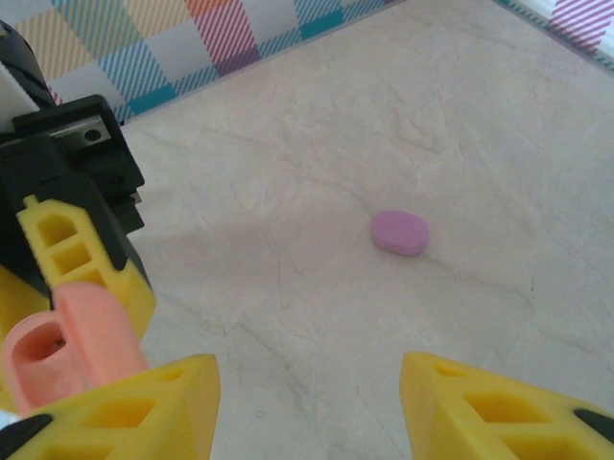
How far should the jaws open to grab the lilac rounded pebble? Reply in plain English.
Measured across, the lilac rounded pebble comes to 59 mm.
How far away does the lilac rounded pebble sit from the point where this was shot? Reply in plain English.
Measured from the camera, the lilac rounded pebble is 389 mm away.
